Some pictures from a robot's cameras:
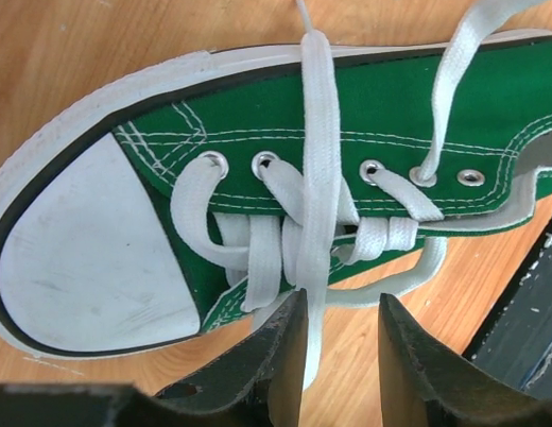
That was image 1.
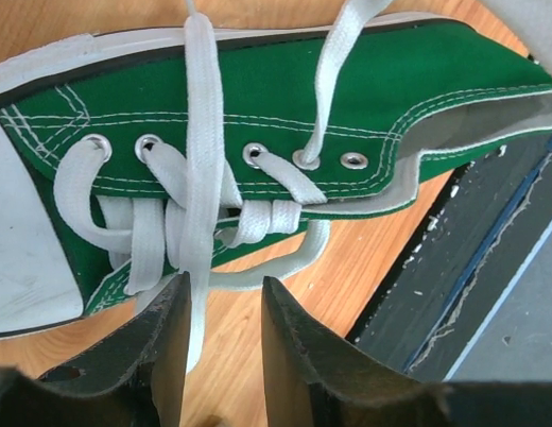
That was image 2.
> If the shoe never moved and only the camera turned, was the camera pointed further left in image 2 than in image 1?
No.
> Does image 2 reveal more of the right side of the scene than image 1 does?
Yes.
